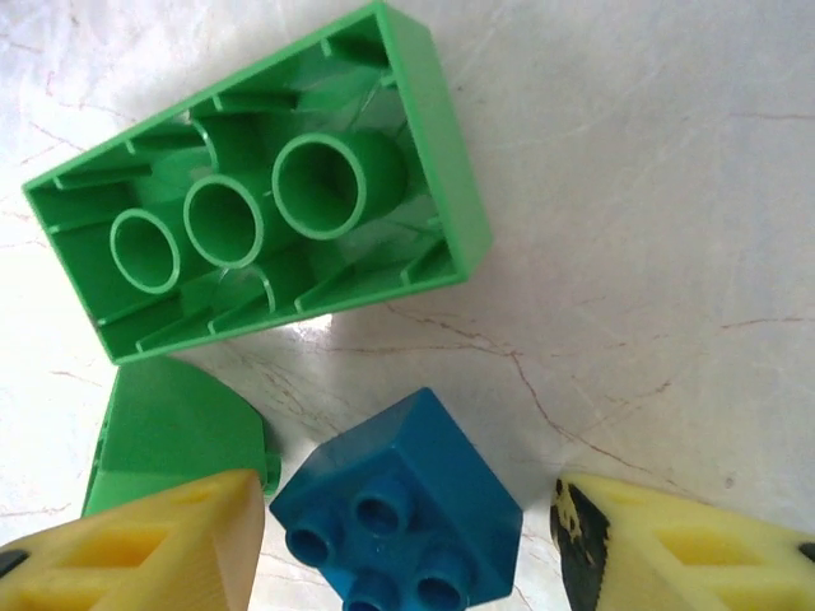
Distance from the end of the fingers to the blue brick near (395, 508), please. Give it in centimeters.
roughly 1.8 cm

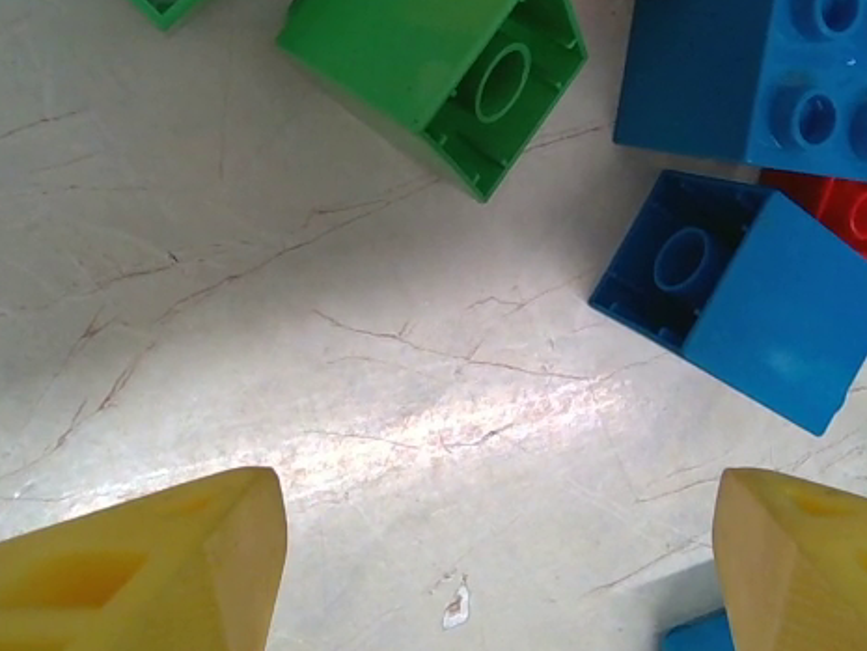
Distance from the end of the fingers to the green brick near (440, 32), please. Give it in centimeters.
roughly 6.2 cm

